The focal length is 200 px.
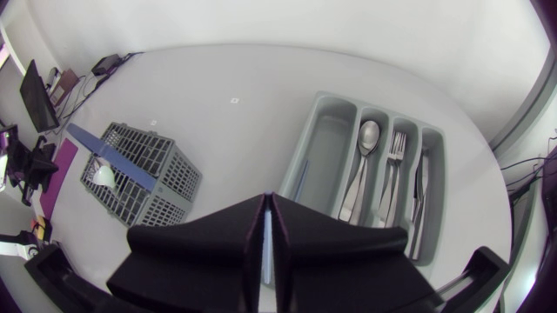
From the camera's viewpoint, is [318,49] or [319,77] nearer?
[319,77]

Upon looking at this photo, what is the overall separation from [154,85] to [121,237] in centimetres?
48.9

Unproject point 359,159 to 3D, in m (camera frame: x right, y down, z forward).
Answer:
(0.164, 0.024, 0.337)

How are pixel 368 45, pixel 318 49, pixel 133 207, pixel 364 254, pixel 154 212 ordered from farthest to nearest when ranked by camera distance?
pixel 318 49 > pixel 368 45 > pixel 154 212 > pixel 133 207 > pixel 364 254

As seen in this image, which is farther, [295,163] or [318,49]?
[318,49]

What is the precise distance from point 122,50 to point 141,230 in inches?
49.51

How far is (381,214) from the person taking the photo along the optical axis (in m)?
0.279

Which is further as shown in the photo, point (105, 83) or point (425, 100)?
point (105, 83)

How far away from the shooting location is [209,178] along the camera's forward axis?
36.2cm

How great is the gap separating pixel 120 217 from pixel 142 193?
5.6cm

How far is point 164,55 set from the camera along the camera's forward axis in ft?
2.256

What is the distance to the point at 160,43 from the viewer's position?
707 mm

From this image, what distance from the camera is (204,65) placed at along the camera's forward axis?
57.5cm

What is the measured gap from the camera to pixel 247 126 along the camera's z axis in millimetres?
417

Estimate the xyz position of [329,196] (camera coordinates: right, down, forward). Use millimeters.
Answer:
(97, 83, 310)

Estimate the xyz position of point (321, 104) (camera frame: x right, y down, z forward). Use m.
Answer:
(0.098, -0.081, 0.367)

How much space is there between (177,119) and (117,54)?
0.833 m

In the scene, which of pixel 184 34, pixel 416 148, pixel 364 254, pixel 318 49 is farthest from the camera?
pixel 184 34

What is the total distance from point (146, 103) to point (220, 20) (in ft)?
1.209

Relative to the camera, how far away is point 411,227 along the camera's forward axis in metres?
0.222

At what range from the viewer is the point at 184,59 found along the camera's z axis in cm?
62.4

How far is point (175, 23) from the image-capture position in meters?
0.600

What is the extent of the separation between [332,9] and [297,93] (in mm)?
274
